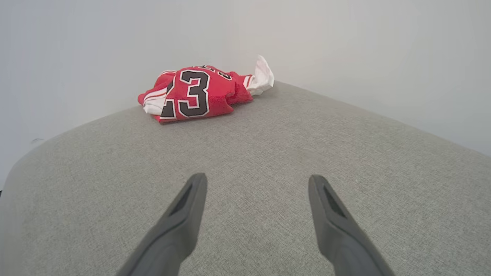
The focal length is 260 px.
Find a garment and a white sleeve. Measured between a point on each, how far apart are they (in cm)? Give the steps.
Garment: pixel (195, 91), depth ≈ 37.9 cm
White sleeve: pixel (261, 81), depth ≈ 46.0 cm
Gap across the image ≈ 10.4 cm
Depth gap = 46.0 − 37.9 = 8.1 cm
Total distance = √(gap across the image² + depth gap²) = √(10.4² + 8.1²) = 13.2 cm
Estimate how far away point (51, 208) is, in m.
0.288
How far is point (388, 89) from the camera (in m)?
0.555
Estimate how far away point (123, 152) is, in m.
0.349
